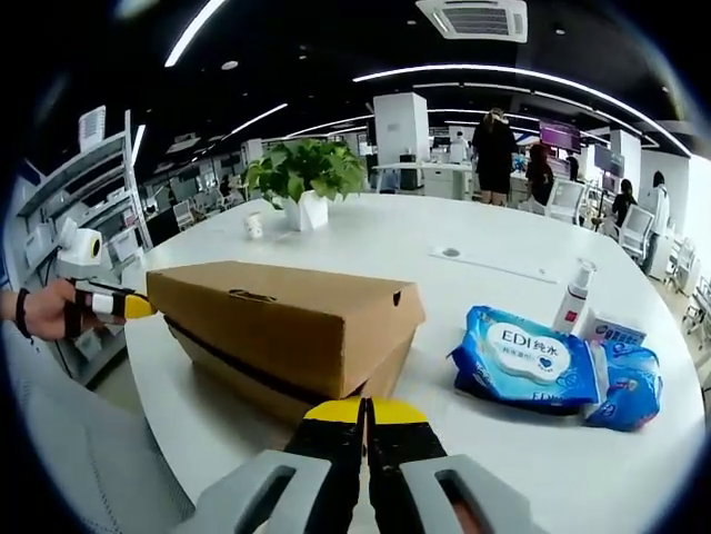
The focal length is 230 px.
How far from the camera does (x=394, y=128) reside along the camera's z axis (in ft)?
14.563

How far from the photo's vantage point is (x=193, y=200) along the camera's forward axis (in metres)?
4.006

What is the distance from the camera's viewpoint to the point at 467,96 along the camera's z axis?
394.3 cm

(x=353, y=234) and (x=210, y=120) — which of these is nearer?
(x=353, y=234)

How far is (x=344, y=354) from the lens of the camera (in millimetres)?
96

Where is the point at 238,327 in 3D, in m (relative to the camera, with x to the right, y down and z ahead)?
(-0.074, 0.024, 0.121)

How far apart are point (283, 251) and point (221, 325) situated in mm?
481

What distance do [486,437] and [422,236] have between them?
19.79 inches

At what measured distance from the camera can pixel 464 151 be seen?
4169mm

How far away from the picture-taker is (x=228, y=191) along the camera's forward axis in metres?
4.077

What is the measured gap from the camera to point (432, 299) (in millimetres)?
357

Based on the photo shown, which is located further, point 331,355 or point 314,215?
point 314,215

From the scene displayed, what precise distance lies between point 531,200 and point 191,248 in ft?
10.024

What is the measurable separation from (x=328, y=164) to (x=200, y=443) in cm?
69.0

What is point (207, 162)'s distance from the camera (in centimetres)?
456.0

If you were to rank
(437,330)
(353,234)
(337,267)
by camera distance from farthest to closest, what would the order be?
1. (353,234)
2. (337,267)
3. (437,330)

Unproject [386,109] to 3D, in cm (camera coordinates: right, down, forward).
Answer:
(48.6, -405.5, 426.1)

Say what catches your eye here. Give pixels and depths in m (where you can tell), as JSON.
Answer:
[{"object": "spray bottle", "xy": [572, 298]}, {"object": "potted plant", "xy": [301, 178], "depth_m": 0.561}]
